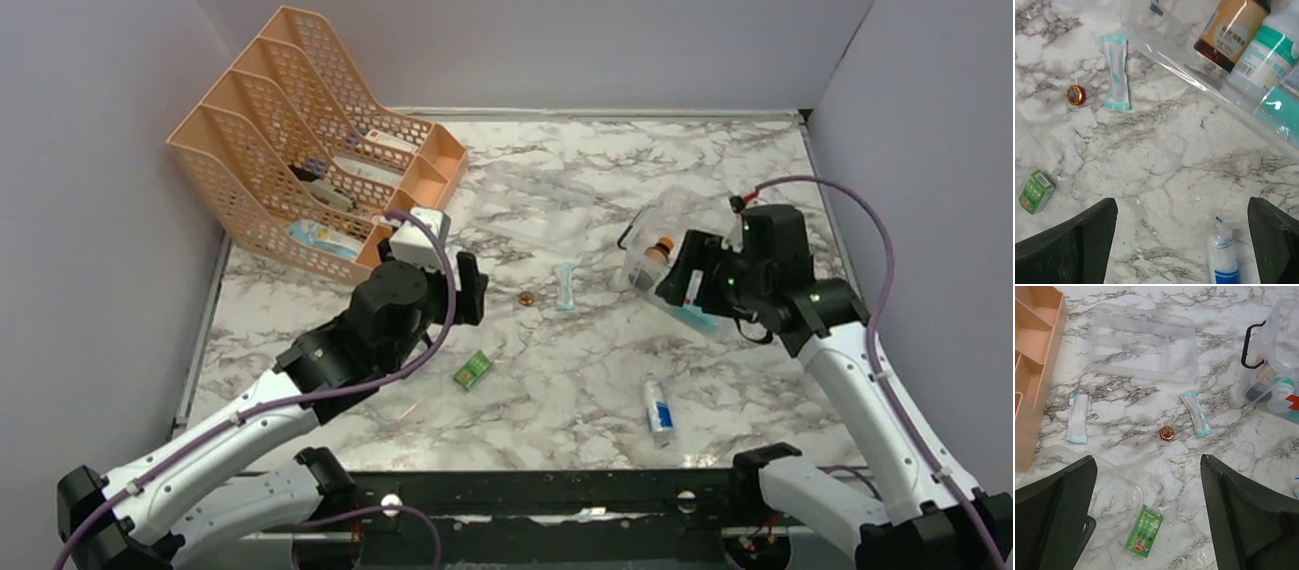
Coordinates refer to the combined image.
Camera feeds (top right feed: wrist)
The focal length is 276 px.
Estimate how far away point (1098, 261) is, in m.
0.118
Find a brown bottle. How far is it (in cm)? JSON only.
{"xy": [1229, 27], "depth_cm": 23.6}
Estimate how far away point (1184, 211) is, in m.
0.333
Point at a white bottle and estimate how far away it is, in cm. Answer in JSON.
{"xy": [1269, 49], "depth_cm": 22.7}
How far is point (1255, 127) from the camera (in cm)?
28.5
